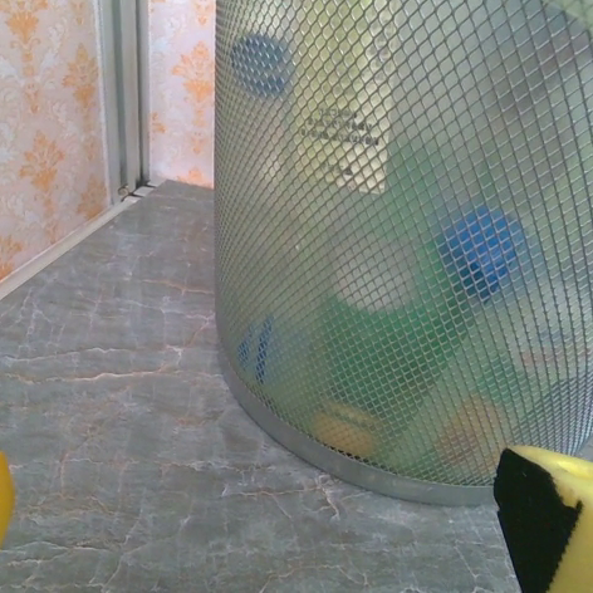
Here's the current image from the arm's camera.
I'm wondering whether the blue cap is less wide than 1cm. Reply YES or NO. Answer: NO.
Using depth, how far is the bin seen at (351, 141) from the blue cap seen at (481, 248)? Answer: 4.7cm.
please estimate depth for the bin Answer: 13.6cm.
